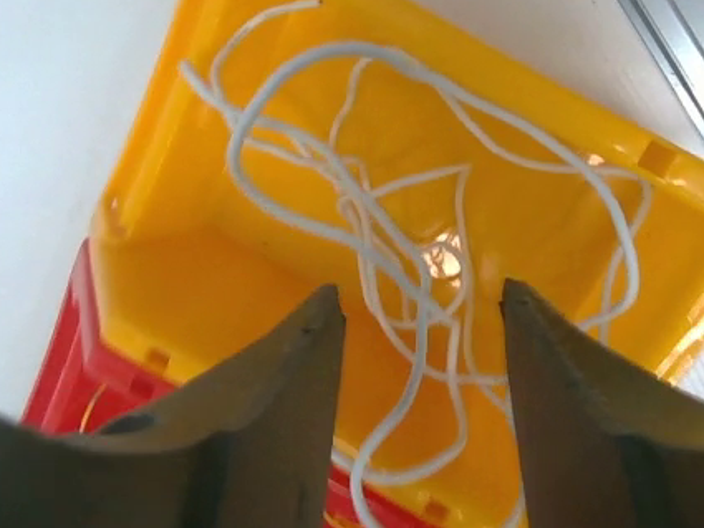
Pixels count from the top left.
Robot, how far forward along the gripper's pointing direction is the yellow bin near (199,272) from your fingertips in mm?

Roughly 42mm.

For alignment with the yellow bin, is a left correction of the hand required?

yes

